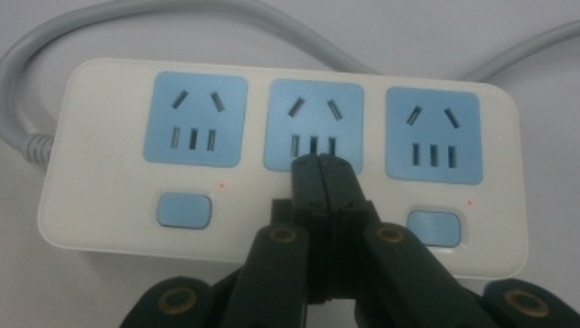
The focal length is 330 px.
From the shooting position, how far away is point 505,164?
11.5 cm

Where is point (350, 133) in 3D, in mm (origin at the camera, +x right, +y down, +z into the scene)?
(21, -11, 116)

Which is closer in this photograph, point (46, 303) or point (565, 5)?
point (46, 303)

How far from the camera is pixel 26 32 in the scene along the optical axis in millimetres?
156

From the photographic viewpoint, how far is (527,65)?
155 millimetres

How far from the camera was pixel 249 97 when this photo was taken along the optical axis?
0.388 ft

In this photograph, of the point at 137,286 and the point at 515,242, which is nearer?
the point at 515,242

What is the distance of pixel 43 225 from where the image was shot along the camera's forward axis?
0.110m

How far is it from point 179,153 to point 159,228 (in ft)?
0.086

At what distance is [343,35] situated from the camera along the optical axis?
157 mm

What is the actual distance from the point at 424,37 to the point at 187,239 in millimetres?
140

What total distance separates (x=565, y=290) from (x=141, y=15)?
0.224 metres

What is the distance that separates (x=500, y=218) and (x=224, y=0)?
147mm

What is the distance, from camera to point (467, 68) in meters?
0.154

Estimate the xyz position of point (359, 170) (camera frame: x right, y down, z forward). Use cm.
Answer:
(2.4, 0.2, 11.4)

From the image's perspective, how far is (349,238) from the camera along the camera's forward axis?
0.253 feet

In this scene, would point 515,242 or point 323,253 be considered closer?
point 323,253

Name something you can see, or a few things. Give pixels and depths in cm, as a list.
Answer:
- strip [105, 198]: 11.1 cm
